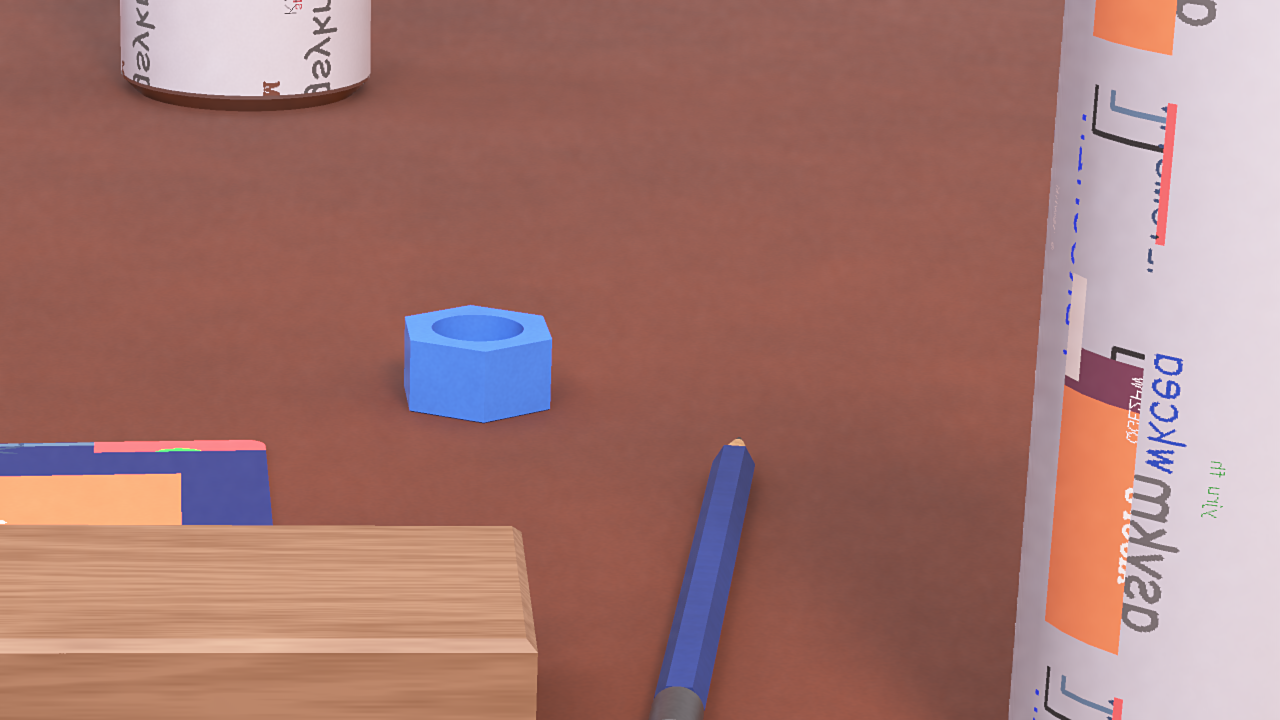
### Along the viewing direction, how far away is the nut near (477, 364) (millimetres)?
about 529 mm

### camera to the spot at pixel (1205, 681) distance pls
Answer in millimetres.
about 361 mm

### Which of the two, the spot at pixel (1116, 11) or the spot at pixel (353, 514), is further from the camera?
the spot at pixel (353, 514)

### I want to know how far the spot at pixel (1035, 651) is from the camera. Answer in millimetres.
about 378 mm

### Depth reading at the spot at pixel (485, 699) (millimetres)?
about 381 mm

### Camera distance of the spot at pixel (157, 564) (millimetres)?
about 401 mm

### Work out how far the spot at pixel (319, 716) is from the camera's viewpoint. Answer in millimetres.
about 380 mm

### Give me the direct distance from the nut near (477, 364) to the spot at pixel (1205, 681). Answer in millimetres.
about 199 mm

